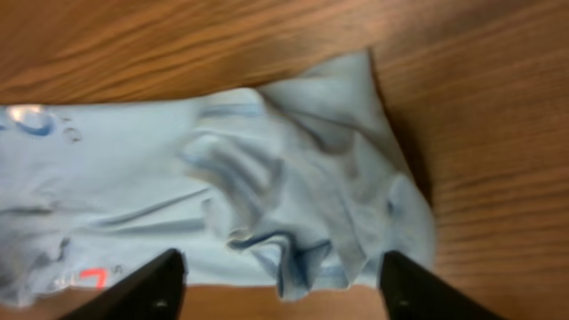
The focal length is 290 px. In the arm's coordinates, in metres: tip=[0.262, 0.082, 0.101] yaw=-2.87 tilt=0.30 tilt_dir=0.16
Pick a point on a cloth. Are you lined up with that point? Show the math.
Cloth: pixel (253, 178)
Where the gripper would land: (326, 164)
Error right in the picture ≈ -0.046 m
Error up in the picture ≈ -0.016 m
Picture right, in the arm's axes = (cos(yaw), sin(yaw)) = (cos(-2.87), sin(-2.87)) = (-0.963, -0.268)
Picture up, in the arm's axes = (-sin(yaw), cos(yaw)) = (0.268, -0.963)
Move = error right × picture right + error up × picture up = -0.046 × (-0.963, -0.268) + (-0.016) × (0.268, -0.963) = (0.040, 0.028) m
Goal = tip + move = (0.262, 0.082) + (0.040, 0.028) = (0.302, 0.110) m
Length of the move = √(0.040² + 0.028²) = 0.049 m
Lined up (within 0.02 m)? 0.049 ≥ 0.02, so no
